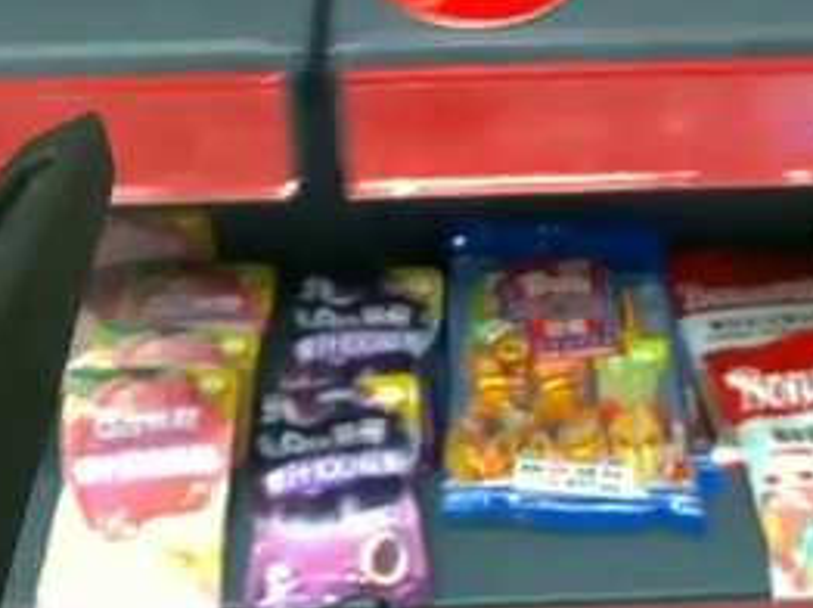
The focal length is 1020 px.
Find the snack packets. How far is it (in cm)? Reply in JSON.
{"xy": [575, 386], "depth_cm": 68.7}
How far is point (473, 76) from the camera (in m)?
0.313
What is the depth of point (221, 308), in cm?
74.7
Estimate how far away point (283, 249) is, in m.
0.796
